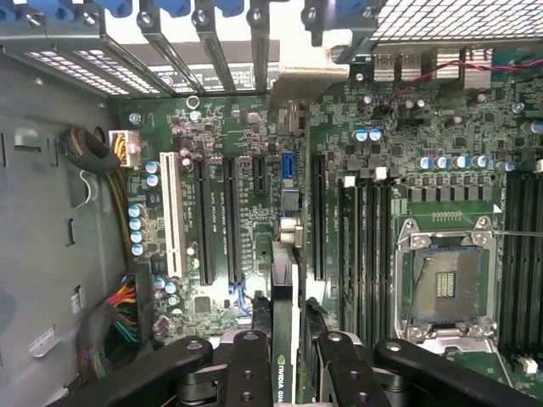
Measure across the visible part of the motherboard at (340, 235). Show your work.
Real size: about 26.8 cm
Endpoints: (131, 235), (536, 235)
Size in pixels = 536 - 131 = 405 px
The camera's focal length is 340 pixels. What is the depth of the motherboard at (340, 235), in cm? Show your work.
Depth = focal length * real size / size in pixels = 340 * 26.8 / 405 = 22.5 cm
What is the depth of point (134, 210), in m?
0.229
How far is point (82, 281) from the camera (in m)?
0.190
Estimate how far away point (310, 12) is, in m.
0.123
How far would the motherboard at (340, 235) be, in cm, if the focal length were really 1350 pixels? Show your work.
Depth = focal length * real size / size in pixels = 1350 * 26.8 / 405 = 89.3 cm
